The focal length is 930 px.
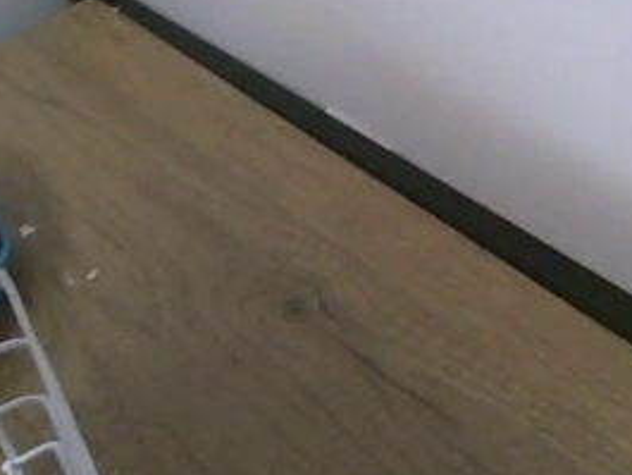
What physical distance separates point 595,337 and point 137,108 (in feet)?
1.113

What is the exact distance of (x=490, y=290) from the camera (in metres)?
0.459

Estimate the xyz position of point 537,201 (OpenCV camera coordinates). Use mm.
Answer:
(117, -19, 488)

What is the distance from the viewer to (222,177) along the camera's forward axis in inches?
21.80

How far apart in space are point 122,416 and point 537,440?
190 mm

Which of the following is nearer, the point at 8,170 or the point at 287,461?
the point at 287,461

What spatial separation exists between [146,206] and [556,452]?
0.278 meters

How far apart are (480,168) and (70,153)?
0.260 m

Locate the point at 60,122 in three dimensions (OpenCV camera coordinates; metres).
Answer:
(-0.168, -0.075, 0.622)

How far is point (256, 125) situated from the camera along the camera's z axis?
58.7 cm

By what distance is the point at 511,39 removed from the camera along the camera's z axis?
0.437 metres

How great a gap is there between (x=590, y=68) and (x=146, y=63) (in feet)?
1.152

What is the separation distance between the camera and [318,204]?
0.525 meters

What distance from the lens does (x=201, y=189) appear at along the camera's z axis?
54.9 cm

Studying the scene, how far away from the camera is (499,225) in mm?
512

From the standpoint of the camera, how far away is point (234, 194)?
0.541m

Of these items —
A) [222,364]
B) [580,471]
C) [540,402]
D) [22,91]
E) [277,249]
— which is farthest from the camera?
[22,91]

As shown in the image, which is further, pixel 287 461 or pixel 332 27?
pixel 332 27

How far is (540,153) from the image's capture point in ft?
1.529

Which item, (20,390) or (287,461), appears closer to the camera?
(287,461)

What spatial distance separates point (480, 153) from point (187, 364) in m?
0.193

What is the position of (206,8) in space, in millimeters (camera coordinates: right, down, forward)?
(-78, -163, 672)

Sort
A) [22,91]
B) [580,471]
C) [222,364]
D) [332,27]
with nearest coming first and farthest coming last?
[580,471], [222,364], [332,27], [22,91]
